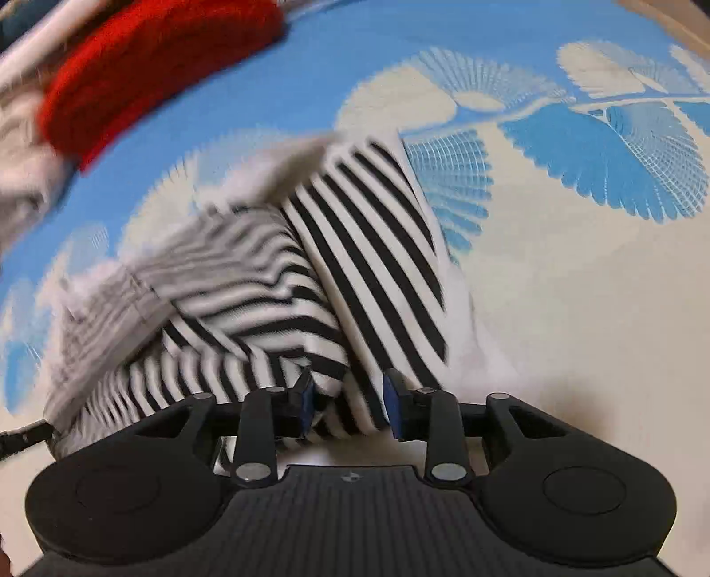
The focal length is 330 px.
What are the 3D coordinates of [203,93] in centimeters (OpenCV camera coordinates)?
(-28.0, -38.8, 49.7)

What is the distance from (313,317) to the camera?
0.526ft

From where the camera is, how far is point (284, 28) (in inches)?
21.89

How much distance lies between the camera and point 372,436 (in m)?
0.161

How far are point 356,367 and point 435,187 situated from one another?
15.1 cm

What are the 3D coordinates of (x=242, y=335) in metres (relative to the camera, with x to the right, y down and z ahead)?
(-0.057, 0.019, 0.166)

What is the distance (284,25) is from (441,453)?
78.1 centimetres

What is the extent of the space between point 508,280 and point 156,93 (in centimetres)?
72.6

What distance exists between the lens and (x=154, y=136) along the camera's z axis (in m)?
0.479

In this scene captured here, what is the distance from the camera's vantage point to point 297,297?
165 millimetres

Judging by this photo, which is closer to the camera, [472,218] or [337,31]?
[472,218]

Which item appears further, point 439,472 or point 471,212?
point 471,212

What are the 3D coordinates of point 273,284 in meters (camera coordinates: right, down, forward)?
(-0.041, -0.007, 0.172)

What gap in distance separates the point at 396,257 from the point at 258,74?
18.08 inches

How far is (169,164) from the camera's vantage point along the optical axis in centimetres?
40.2

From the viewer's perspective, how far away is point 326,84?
364mm

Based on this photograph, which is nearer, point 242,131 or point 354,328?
point 354,328

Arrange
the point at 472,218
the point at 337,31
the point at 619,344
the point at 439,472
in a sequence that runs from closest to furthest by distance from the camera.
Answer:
the point at 439,472, the point at 619,344, the point at 472,218, the point at 337,31

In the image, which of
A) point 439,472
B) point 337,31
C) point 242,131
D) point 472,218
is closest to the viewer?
point 439,472

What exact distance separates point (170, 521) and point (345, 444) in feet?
0.430

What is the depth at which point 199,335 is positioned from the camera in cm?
17.4

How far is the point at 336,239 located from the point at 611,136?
0.283 metres

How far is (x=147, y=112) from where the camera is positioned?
538 millimetres
